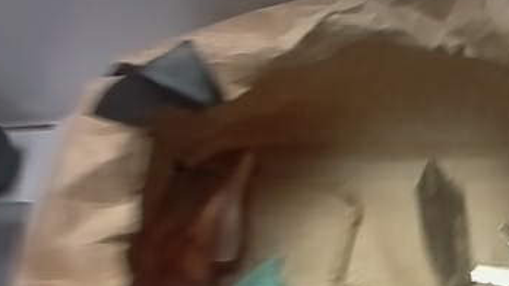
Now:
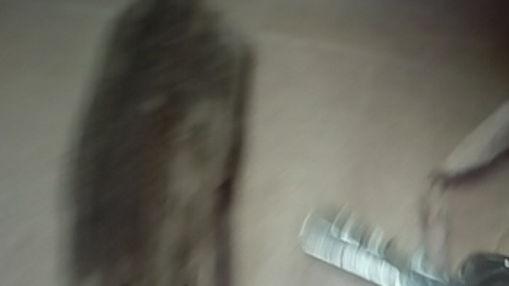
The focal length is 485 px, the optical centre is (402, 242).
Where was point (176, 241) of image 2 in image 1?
[462, 265]
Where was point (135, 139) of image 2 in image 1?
[445, 236]
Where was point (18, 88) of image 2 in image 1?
[384, 216]
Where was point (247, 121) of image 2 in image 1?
[466, 217]
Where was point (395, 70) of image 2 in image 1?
out of view
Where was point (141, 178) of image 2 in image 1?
[450, 248]
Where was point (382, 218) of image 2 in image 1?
out of view
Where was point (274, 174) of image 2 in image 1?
[479, 235]
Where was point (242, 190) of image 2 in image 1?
[470, 243]
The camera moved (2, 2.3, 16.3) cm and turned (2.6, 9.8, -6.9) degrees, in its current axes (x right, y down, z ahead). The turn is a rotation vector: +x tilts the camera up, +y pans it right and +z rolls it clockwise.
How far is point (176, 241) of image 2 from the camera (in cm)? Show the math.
Match in image 1: (462, 265)
Lens distortion: small
Without the rotation = (462, 265) rotated by (-2.6, -9.8, 6.9) degrees = (374, 289)
Disparity in x = 374 − 176 = 198 px
Pixels from centre = 374 − 402 = -28 px
Depth = (focal length × move right − pixels from centre × move ahead) / disparity = (485 × 2 − (-28) × 16.3) / 198 = (970 − (-456.4)) / 198 = 1426.4 / 198 = 7.2 cm
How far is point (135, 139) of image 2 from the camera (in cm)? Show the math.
Match in image 1: (445, 236)
Lens distortion: too large to triangulate
Depth ≈ 7.0 cm
